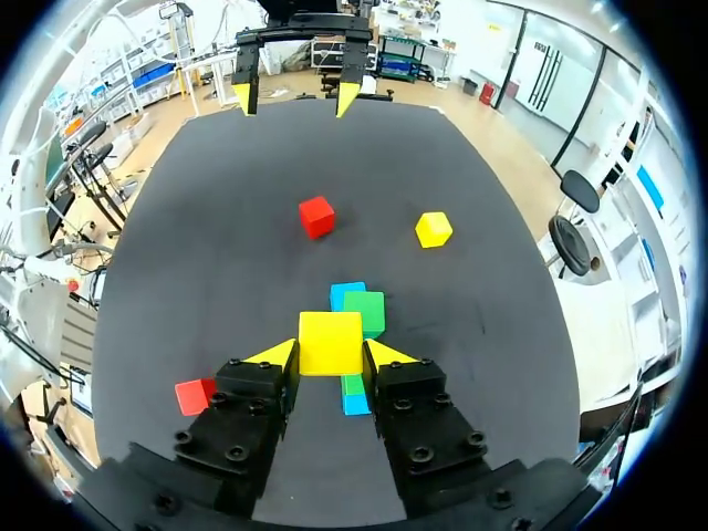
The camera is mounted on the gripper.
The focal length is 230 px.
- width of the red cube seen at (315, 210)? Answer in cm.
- Maybe 3.6 cm.
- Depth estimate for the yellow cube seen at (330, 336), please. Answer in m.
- 0.108 m, roughly.
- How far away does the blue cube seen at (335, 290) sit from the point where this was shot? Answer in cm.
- The depth is 20.3 cm.
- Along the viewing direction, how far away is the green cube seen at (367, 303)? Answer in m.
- 0.167 m.
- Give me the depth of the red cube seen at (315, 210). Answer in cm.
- Looks like 24.9 cm.
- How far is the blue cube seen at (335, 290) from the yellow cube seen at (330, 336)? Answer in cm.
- That's roughly 9.5 cm.
